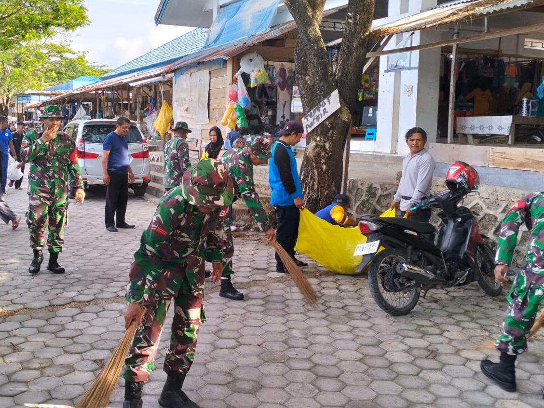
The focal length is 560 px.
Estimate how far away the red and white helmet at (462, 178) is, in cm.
495.7
